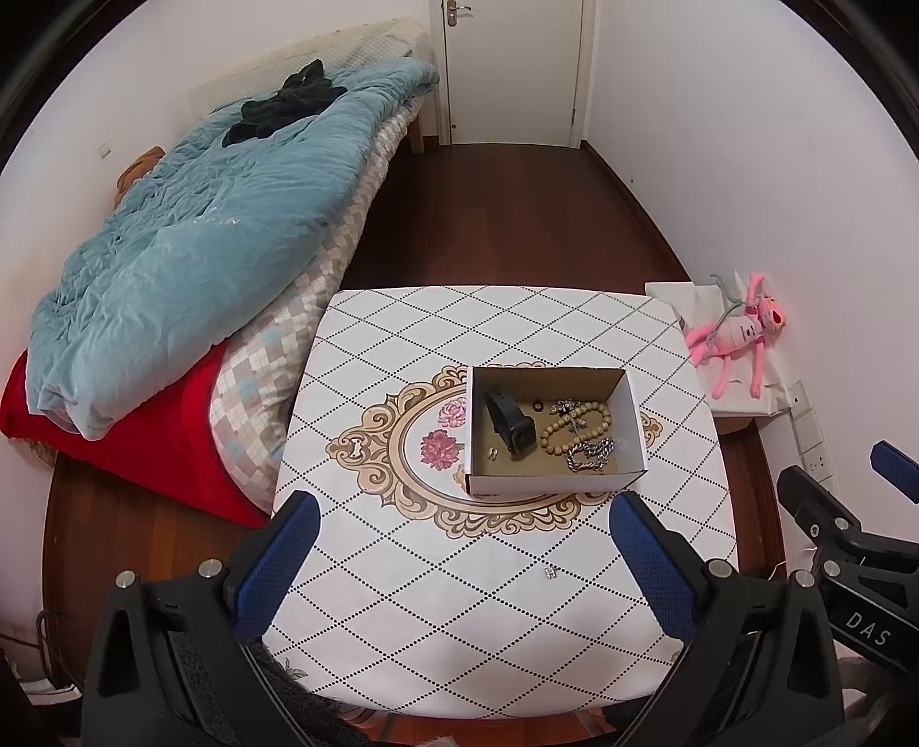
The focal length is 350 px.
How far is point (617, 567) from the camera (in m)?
0.316
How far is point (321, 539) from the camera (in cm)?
34.1
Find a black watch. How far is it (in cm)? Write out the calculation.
Location: (512, 426)
Opposite edges: (488, 390), (531, 449)
Apparent size = sqrt((531 - 488)^2 + (449 - 390)^2) = 73 px
Actual size ≈ 8.0 cm
Distance = focal length * actual size / apparent size = 350 * 8.0 / 73 = 38.4 cm
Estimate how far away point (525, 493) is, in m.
0.354
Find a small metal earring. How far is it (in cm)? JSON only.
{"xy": [552, 572], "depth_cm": 31.9}
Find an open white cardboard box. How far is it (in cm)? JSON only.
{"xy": [552, 489], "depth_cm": 34.0}
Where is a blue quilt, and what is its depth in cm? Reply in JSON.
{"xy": [201, 230], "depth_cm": 38.6}
